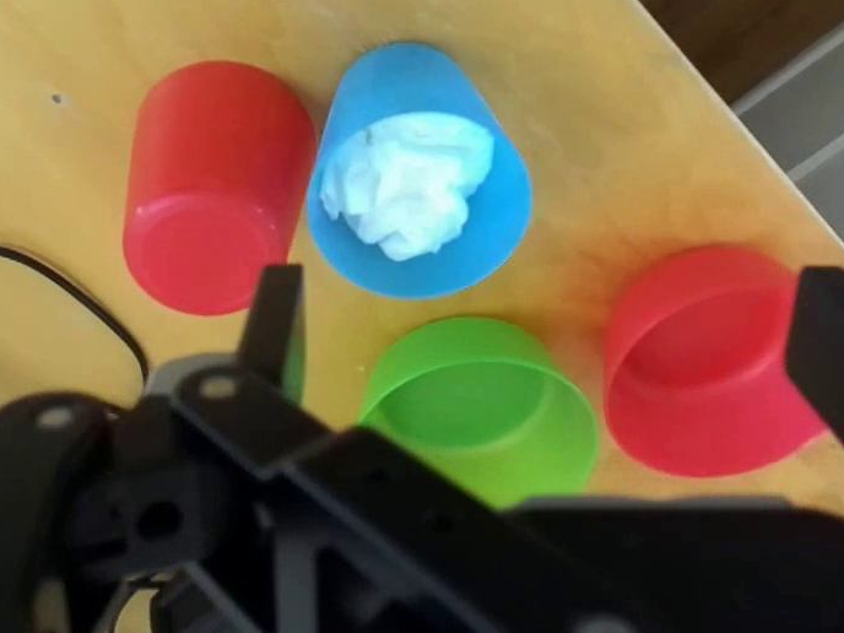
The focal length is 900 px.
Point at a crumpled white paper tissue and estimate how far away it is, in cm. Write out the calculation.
Pixel: (407, 188)
Edges: (374, 244), (435, 113)
Size in pixels = √((435 − 374)² + (244 − 113)²) = 145 px
True size ≈ 4.7 cm
Distance from the camera = focal length × true size ÷ size in pixels = 900 × 4.7 ÷ 145 = 29.2 cm
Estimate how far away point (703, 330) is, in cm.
45.1
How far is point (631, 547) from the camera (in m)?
0.089
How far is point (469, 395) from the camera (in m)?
0.464
